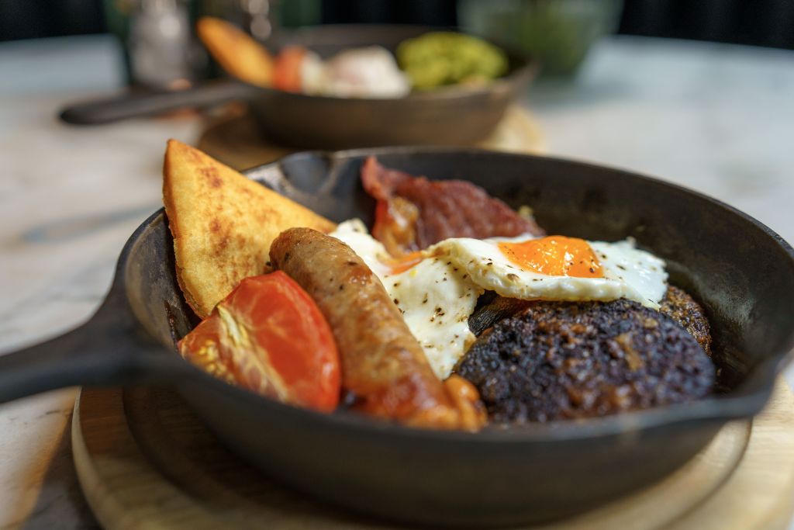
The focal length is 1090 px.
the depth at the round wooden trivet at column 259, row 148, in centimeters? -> Maybe 58.5 centimeters.
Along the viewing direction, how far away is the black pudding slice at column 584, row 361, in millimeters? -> The depth is 313 millimeters.
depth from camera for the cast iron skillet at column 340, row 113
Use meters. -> I'd say 0.539 meters.
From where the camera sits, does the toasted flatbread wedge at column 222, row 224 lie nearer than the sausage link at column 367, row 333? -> no
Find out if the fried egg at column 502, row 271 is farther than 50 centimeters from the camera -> no
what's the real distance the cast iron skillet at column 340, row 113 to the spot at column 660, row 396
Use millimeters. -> They're about 282 millimeters apart.
